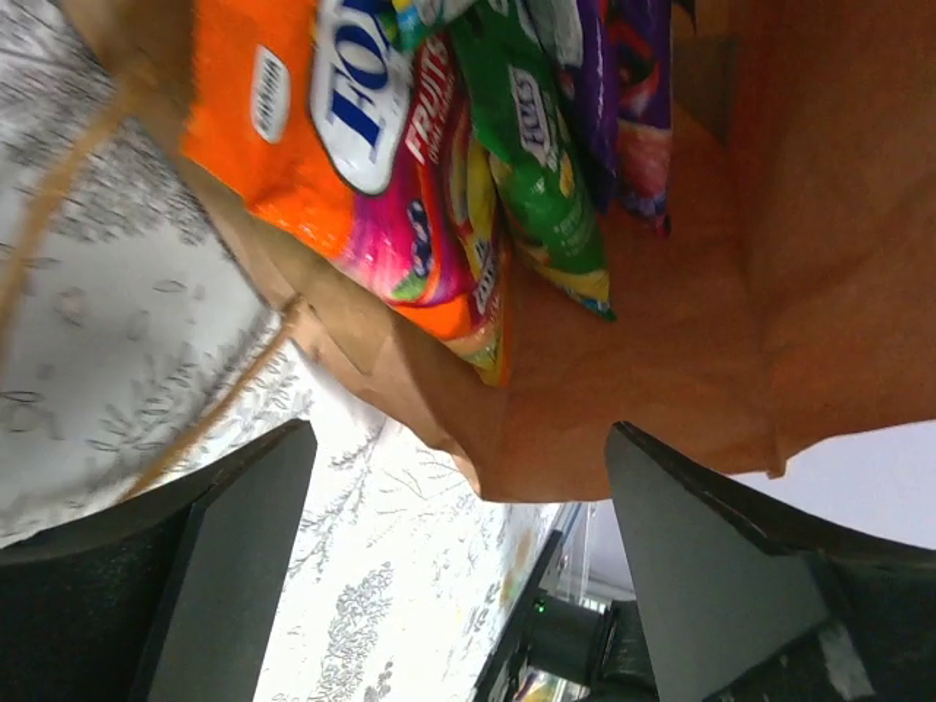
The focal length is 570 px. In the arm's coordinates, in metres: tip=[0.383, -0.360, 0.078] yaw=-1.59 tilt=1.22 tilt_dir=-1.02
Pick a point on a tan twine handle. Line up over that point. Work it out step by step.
Tan twine handle: pixel (220, 402)
Spot straight below the gripper: (262, 390)
Offset right in the picture: about -0.018 m
Offset up in the picture: about 0.004 m
Picture right, in the arm's axes = (cos(yaw), sin(yaw)) = (cos(-1.59), sin(-1.59)) = (-0.019, -1.000)
Picture up, in the arm's axes = (-sin(yaw), cos(yaw)) = (1.000, -0.019)
Move = offset right * picture right + offset up * picture up = -0.018 * (-0.019, -1.000) + 0.004 * (1.000, -0.019) = (0.004, 0.018) m
New position = tip + move = (0.383, -0.360) + (0.004, 0.018) = (0.387, -0.342) m
Distance to move = sqrt(0.004^2 + 0.018^2) = 0.018 m
Already lined up (within 0.02 m)? 0.018 < 0.02, so yes
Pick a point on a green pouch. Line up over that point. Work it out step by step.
Green pouch: pixel (541, 161)
Spot straight below the gripper: (262, 390)
Offset right in the picture: about 0.070 m
Offset up in the picture: about 0.066 m
Picture right, in the arm's axes = (cos(yaw), sin(yaw)) = (cos(-1.59), sin(-1.59)) = (-0.019, -1.000)
Picture up, in the arm's axes = (-sin(yaw), cos(yaw)) = (1.000, -0.019)
Move = offset right * picture right + offset up * picture up = 0.070 * (-0.019, -1.000) + 0.066 * (1.000, -0.019) = (0.065, -0.071) m
New position = tip + move = (0.383, -0.360) + (0.065, -0.071) = (0.448, -0.431) m
Distance to move = sqrt(0.065^2 + (-0.071)^2) = 0.096 m
Already lined up (within 0.02 m)? 0.096 >= 0.02, so no
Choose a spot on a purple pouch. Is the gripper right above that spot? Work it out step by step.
Purple pouch: pixel (629, 88)
Spot straight below the gripper: (262, 390)
Offset right in the picture: about 0.143 m
Offset up in the picture: about 0.095 m
Picture right, in the arm's axes = (cos(yaw), sin(yaw)) = (cos(-1.59), sin(-1.59)) = (-0.019, -1.000)
Picture up, in the arm's axes = (-sin(yaw), cos(yaw)) = (1.000, -0.019)
Move = offset right * picture right + offset up * picture up = 0.143 * (-0.019, -1.000) + 0.095 * (1.000, -0.019) = (0.092, -0.145) m
New position = tip + move = (0.383, -0.360) + (0.092, -0.145) = (0.475, -0.505) m
Distance to move = sqrt(0.092^2 + (-0.145)^2) = 0.172 m
Lined up (within 0.02 m)? 0.172 >= 0.02, so no
